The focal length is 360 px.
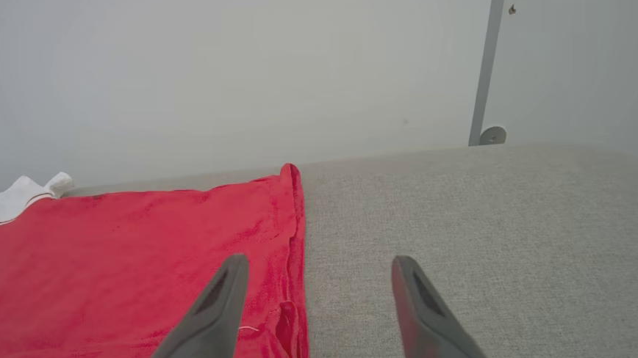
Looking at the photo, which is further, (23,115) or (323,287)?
(23,115)

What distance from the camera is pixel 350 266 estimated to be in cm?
27.2

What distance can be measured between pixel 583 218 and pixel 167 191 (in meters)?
0.39

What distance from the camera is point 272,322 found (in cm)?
23.3

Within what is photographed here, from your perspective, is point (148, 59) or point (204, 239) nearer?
point (204, 239)

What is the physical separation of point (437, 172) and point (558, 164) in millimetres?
121

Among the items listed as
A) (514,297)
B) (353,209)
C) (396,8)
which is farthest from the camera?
(396,8)

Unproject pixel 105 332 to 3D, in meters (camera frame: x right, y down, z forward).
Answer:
(-0.151, 0.109, 0.245)

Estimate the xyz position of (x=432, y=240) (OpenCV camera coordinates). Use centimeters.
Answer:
(9.0, 4.9, 28.7)

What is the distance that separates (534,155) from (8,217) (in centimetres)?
57.7

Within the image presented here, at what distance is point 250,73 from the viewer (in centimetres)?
50.9

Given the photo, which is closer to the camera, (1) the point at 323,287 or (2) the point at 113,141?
(1) the point at 323,287

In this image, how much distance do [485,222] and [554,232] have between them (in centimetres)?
5.1

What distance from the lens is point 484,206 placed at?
31.6 centimetres

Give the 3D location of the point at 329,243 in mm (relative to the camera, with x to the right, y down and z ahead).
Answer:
(9, 53, 293)

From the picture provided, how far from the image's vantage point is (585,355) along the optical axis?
0.20 m

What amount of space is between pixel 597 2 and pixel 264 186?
537 mm

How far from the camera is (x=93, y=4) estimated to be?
1.484 feet

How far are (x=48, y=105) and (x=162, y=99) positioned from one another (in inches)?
6.74

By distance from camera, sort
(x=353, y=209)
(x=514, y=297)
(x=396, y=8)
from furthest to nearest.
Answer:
(x=396, y=8), (x=353, y=209), (x=514, y=297)

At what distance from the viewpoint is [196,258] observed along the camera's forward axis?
0.956ft

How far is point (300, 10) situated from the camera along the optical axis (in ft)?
1.53

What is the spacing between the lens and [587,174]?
346 millimetres
